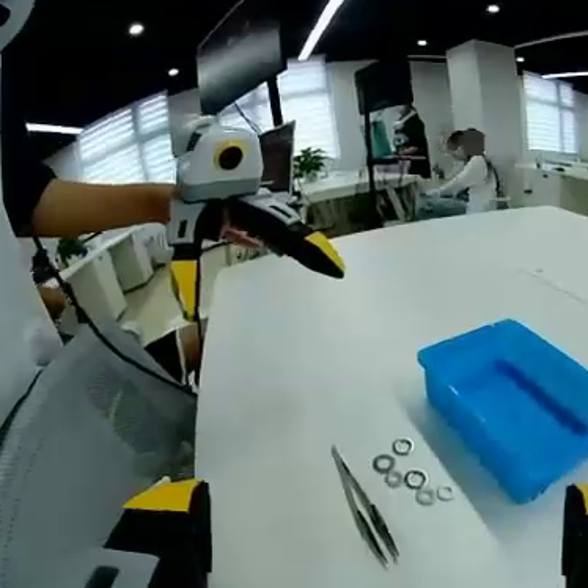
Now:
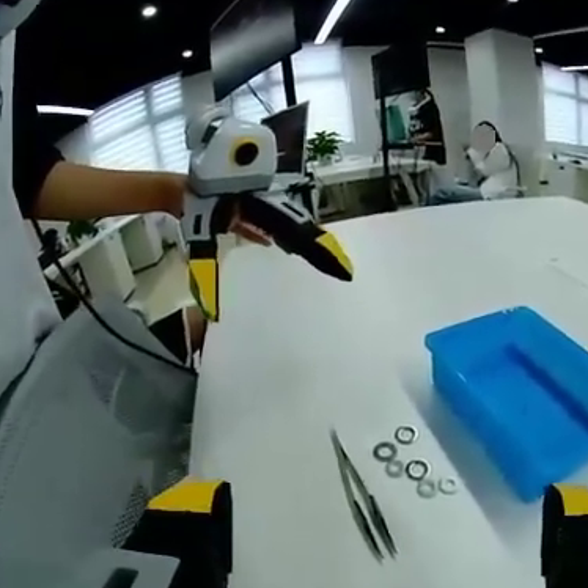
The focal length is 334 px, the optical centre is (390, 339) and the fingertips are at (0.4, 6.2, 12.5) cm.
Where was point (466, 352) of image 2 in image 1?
[457, 366]
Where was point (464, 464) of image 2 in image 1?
[460, 472]
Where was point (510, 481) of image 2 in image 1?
[504, 486]
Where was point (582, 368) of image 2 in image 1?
[569, 376]
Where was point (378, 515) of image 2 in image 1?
[380, 523]
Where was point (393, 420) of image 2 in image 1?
[390, 434]
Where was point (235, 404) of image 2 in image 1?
[232, 422]
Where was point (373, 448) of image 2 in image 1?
[372, 461]
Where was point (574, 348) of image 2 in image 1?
[560, 357]
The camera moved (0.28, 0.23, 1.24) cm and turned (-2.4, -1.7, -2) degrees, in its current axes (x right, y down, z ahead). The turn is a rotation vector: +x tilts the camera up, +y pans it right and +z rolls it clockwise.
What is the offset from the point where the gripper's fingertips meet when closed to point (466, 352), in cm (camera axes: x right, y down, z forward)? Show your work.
In image 1: (457, 366)
Lens distortion: small
Without the rotation = (457, 366) rotated by (2.4, 1.7, 2) degrees = (466, 355)
Parallax in y = 355 − 352 = 3 px, too small to triangulate
Depth by eye ≈ 31.9 cm
Right of the camera = (x − centre x) × depth ÷ focal length = (466 − 390) × 31.9 ÷ 334 = 7.3 cm
Down from the camera = (y − centre y) × depth ÷ focal length = (352 − 339) × 31.9 ÷ 334 = 1.2 cm
From the fingertips = (right, down, depth) − fingertips = (7.3, 1.2, 31.9) − (0.4, 6.2, 12.5) = (6.9, -5.0, 19.4) cm
Between the fingers? no
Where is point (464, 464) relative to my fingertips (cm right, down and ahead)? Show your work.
In image 1: (460, 472)
Lens distortion: small
Without the rotation = (460, 472) rotated by (2.4, 1.7, 2) degrees = (465, 459)
Parallax in y = 459 − 464 = -5 px, too small to triangulate
Depth by eye ≈ 24.0 cm
Right of the camera ≈ 5.7 cm
Down from the camera ≈ 9.6 cm
From the fingertips = (right, down, depth) − fingertips = (5.7, 9.6, 24.0) − (0.4, 6.2, 12.5) = (5.3, 3.4, 11.5) cm
Between the fingers? no
